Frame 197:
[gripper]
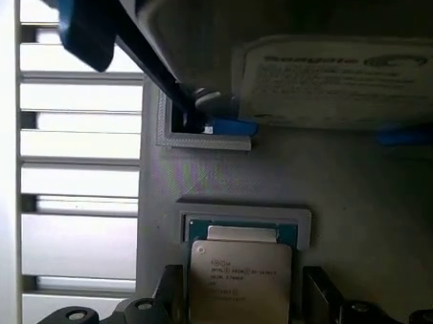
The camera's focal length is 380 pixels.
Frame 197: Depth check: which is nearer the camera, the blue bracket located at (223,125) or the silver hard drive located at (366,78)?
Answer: the silver hard drive
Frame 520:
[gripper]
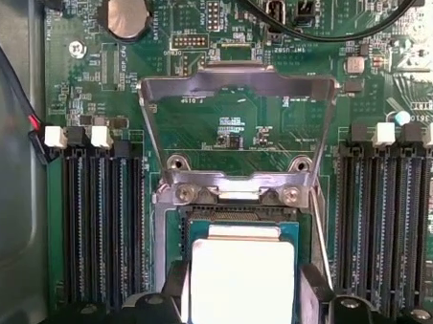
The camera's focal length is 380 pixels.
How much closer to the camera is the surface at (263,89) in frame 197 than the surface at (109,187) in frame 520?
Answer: 93 millimeters
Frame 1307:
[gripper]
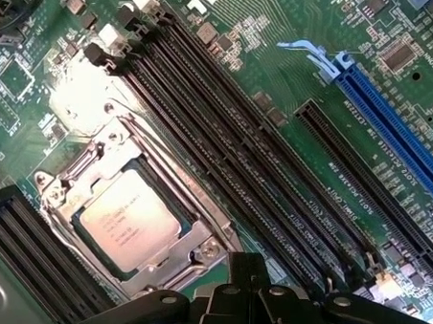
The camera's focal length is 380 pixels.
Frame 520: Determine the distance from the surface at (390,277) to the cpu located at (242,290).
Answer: 69 millimeters
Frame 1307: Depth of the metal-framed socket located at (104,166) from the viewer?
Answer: 178 millimeters
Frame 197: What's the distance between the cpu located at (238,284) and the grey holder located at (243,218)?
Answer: 27 millimeters
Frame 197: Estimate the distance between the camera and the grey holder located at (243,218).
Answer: 157 millimeters
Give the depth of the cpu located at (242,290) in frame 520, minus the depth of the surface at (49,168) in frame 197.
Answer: -35 millimeters
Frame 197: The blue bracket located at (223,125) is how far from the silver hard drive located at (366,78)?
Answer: 89 millimeters
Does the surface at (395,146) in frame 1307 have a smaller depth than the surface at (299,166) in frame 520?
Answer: yes
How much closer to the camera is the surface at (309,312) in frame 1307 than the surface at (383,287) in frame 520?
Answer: 64 millimeters
